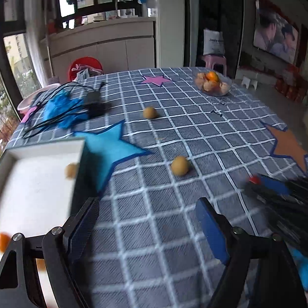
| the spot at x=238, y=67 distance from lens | 181.8 centimetres. |
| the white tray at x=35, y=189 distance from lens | 18.5 centimetres. |
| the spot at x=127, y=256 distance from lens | 13.8 centimetres. |
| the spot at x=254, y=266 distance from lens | 11.6 centimetres. |
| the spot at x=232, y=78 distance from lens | 194.5 centimetres. |
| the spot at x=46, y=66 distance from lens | 102.5 centimetres. |
